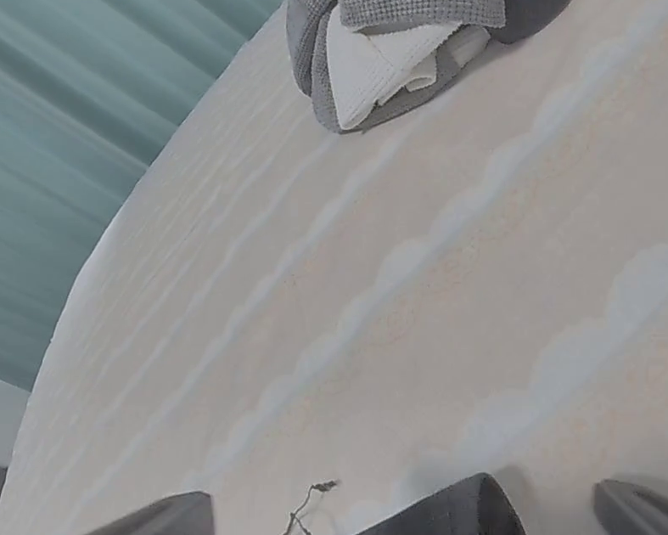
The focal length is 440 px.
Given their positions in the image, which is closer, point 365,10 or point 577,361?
point 577,361

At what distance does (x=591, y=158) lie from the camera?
12.8 centimetres

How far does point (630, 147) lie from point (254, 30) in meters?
1.448

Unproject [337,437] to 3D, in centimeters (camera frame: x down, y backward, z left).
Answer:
(6.3, -15.7, 0.0)

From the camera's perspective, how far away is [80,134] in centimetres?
144.7

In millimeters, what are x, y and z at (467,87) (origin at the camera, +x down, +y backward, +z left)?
(-89, -202, -64)

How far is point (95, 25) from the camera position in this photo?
122.5cm

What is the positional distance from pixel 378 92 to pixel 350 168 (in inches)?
1.86

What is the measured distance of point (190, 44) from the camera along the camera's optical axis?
131.8 cm

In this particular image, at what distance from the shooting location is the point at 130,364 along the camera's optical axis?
408mm

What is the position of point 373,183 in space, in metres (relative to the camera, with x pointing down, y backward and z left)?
(-0.043, -0.222, -0.020)

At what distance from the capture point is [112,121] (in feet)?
4.709

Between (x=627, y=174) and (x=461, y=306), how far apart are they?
0.224 feet

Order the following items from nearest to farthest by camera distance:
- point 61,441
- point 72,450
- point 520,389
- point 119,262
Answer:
point 520,389 → point 72,450 → point 61,441 → point 119,262

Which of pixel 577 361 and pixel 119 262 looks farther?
pixel 119 262

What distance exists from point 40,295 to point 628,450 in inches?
90.53

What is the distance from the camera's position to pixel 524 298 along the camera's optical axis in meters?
0.125

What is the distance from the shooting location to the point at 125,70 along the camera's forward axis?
1335mm

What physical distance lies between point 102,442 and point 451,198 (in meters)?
0.386

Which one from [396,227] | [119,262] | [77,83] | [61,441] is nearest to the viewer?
[396,227]

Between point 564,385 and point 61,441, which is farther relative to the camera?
point 61,441

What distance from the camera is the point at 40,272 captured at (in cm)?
179.2

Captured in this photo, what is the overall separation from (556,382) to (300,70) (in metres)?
0.309
